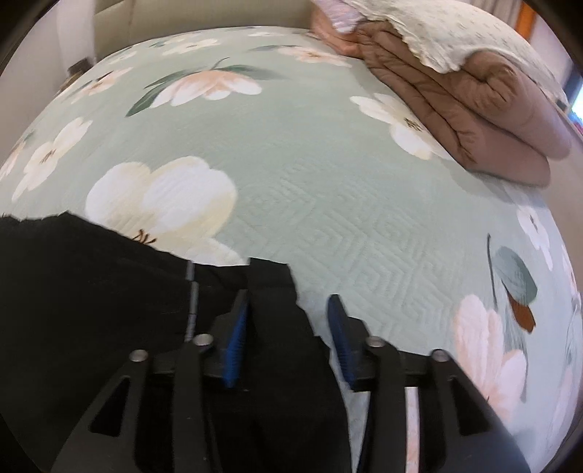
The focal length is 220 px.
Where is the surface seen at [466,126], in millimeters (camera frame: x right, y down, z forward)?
(286, -189, 243)

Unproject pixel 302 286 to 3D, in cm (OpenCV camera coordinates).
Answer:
(0.6, 2.4, 12.2)

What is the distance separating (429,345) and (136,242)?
0.20m

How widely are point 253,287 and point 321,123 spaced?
0.18 m

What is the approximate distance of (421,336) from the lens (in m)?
0.11

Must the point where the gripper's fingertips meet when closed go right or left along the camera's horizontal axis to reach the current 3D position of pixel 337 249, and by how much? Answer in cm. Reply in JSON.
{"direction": "right", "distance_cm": 2.8}

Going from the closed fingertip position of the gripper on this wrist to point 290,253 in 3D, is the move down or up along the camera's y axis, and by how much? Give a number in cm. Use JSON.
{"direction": "up", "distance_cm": 3.0}

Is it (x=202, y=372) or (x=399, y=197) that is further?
(x=399, y=197)

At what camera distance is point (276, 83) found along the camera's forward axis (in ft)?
0.82

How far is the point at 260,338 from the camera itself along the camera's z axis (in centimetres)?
10.0

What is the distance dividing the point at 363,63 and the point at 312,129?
15.91 inches

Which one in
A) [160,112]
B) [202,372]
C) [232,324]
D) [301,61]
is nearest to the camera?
[202,372]

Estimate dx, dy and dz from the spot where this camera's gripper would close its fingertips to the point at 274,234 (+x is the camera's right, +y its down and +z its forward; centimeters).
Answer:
(-1.1, -4.1, 0.7)

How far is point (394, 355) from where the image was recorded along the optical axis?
68 mm

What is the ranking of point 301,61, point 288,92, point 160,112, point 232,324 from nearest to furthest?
1. point 232,324
2. point 160,112
3. point 288,92
4. point 301,61

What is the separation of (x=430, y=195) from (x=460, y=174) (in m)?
0.09

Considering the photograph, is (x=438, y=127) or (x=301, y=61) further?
(x=301, y=61)

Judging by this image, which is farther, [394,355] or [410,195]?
[410,195]

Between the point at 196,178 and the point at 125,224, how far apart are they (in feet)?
0.21

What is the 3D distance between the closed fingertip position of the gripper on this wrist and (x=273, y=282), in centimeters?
2.0

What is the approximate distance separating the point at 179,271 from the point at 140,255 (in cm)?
3.2

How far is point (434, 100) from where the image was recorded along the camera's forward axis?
29.3 centimetres

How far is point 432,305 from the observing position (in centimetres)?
12.4

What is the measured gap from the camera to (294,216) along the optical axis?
0.474 ft

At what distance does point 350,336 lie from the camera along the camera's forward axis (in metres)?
0.08

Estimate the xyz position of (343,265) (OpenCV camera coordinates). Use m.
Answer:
(0.031, 0.014, 0.131)

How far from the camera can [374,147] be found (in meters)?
0.20
